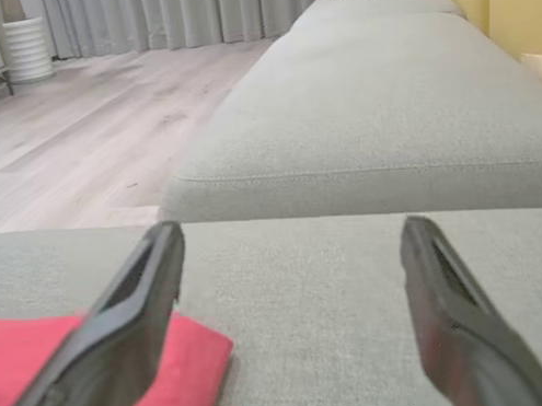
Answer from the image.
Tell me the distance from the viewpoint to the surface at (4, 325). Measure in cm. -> It's 28.2cm away.
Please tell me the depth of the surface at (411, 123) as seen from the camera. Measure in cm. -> Roughly 67.0cm.
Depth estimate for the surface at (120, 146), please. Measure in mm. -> It's 1954mm away.
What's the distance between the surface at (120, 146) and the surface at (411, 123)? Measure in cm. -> Just about 147.4cm.
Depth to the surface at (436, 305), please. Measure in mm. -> About 85mm from the camera.
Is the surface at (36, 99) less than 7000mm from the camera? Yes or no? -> yes
